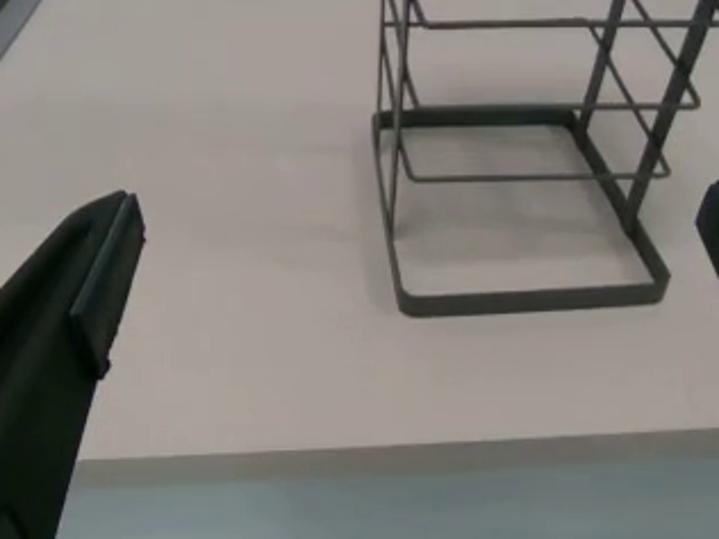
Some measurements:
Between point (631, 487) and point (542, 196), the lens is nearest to point (631, 487).
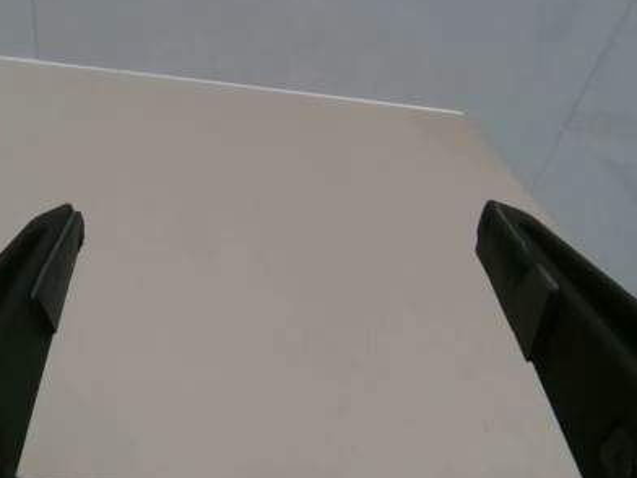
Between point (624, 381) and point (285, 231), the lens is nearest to point (624, 381).
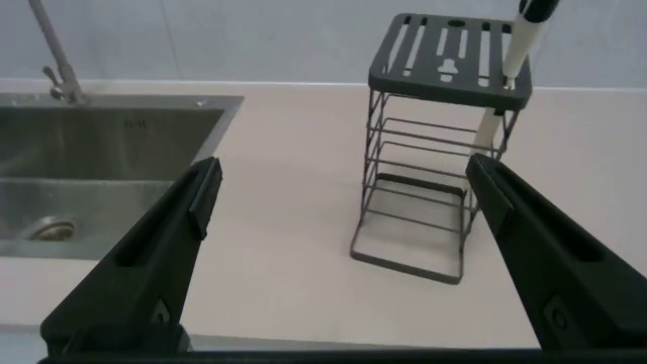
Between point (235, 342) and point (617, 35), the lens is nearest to point (235, 342).
